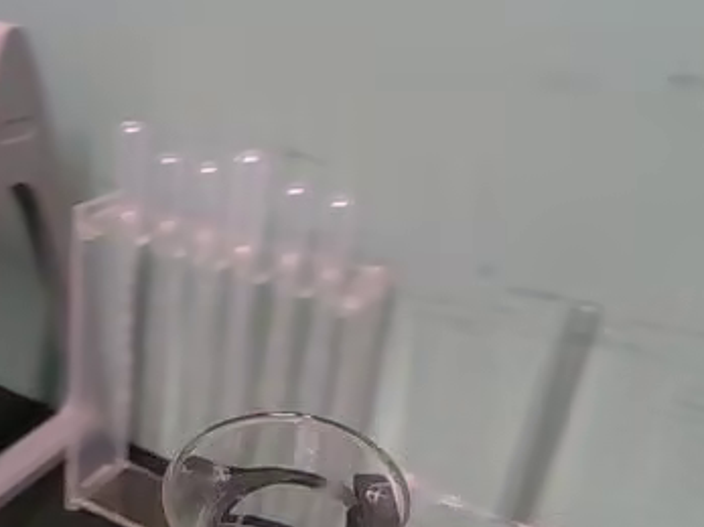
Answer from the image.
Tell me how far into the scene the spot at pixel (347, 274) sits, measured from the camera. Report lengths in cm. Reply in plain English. Measured from the camera, the spot at pixel (347, 274) is 37.2 cm away.
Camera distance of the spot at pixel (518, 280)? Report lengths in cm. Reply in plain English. The camera is separated from the spot at pixel (518, 280) by 39.2 cm.
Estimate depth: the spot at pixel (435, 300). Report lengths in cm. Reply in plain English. The camera's distance to the spot at pixel (435, 300) comes out to 41.1 cm.
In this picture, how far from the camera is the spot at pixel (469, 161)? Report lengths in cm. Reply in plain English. The estimated depth of the spot at pixel (469, 161) from the camera is 38.3 cm.
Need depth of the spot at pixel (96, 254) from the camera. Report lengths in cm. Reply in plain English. The camera sees the spot at pixel (96, 254) at a depth of 40.7 cm.
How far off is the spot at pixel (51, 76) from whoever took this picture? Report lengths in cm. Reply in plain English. The z-distance from the camera to the spot at pixel (51, 76) is 46.1 cm.
